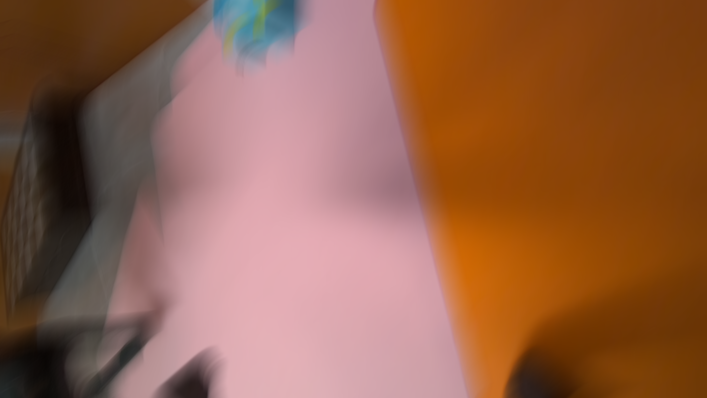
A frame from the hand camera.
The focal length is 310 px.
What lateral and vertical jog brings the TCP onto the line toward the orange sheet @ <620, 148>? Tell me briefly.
Needs 0.072m to the right and 0.062m up to point at the orange sheet @ <620, 148>.

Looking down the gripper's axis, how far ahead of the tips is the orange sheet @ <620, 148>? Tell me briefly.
About 0.021m.

